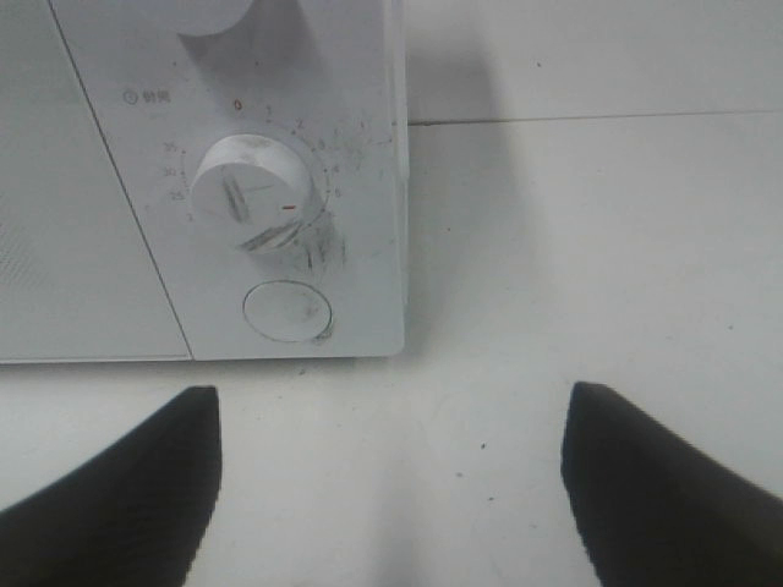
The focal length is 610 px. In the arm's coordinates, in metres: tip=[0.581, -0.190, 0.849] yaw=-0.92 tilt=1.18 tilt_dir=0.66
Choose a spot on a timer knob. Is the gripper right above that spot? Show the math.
Timer knob: pixel (251, 188)
Where the gripper would land: below the picture
Offset right in the picture ≈ -0.042 m
Offset up in the picture ≈ 0.087 m
Picture right, in the arm's axes = (cos(yaw), sin(yaw)) = (cos(-0.92), sin(-0.92)) = (0.606, -0.796)
Picture up, in the arm's axes = (-sin(yaw), cos(yaw)) = (0.796, 0.606)
Move = offset right · picture right + offset up · picture up = -0.042 · (0.606, -0.796) + 0.087 · (0.796, 0.606) = (0.044, 0.086) m
Goal = tip + move = (0.581, -0.190) + (0.044, 0.086) = (0.625, -0.104) m
Length of the move = √(0.044² + 0.086²) = 0.097 m
Lined up (within 0.02 m)? 0.097 ≥ 0.02, so no
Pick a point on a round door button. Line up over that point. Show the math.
Round door button: pixel (288, 310)
Where the gripper would land: below the picture
Offset right in the picture ≈ -0.041 m
Offset up in the picture ≈ 0.100 m
Picture right, in the arm's axes = (cos(yaw), sin(yaw)) = (cos(-0.92), sin(-0.92)) = (0.606, -0.796)
Picture up, in the arm's axes = (-sin(yaw), cos(yaw)) = (0.796, 0.606)
Move = offset right · picture right + offset up · picture up = -0.041 · (0.606, -0.796) + 0.100 · (0.796, 0.606) = (0.055, 0.093) m
Goal = tip + move = (0.581, -0.190) + (0.055, 0.093) = (0.636, -0.097) m
Length of the move = √(0.055² + 0.093²) = 0.108 m
Lined up before moving (within 0.02 m)? 0.108 ≥ 0.02, so no
